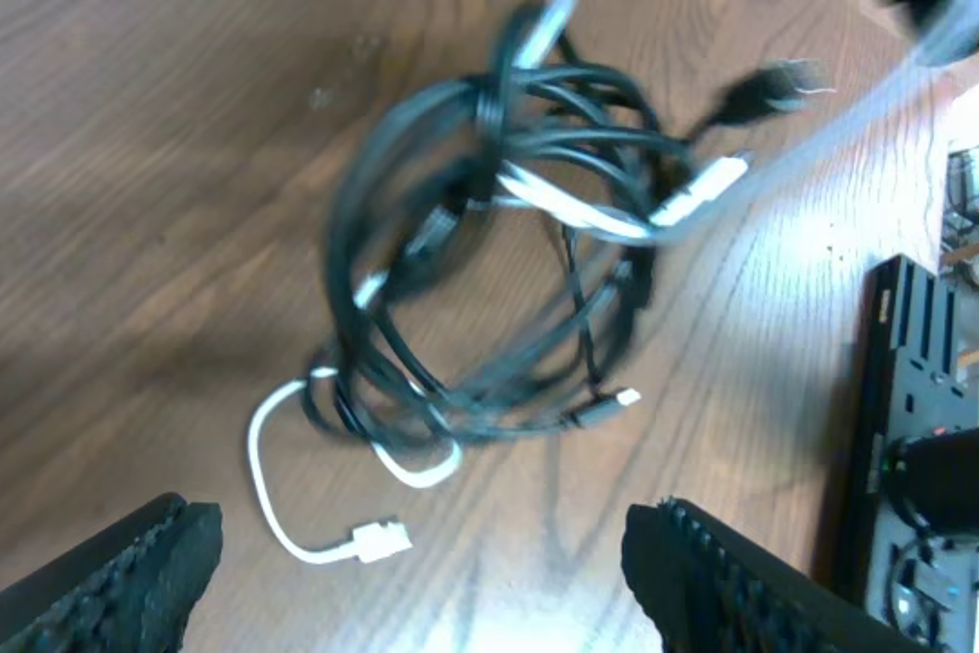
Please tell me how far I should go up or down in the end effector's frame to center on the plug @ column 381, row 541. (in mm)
150mm down
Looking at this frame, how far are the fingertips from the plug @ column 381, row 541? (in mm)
209mm
